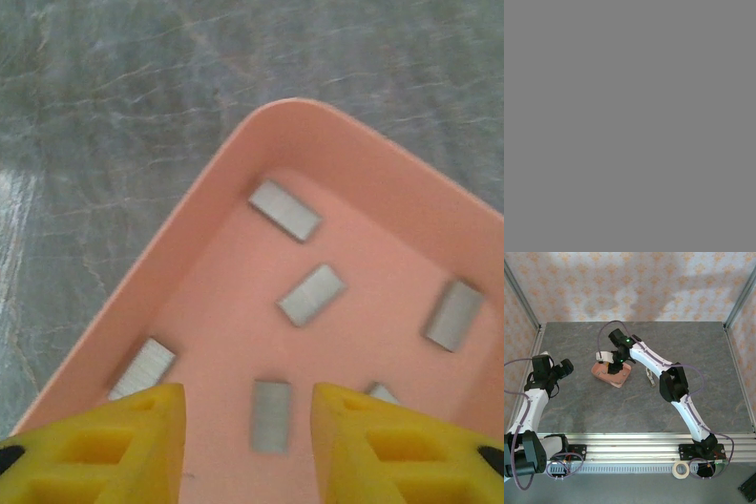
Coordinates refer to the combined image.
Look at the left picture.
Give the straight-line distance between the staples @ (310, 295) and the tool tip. That's about 67 millimeters.
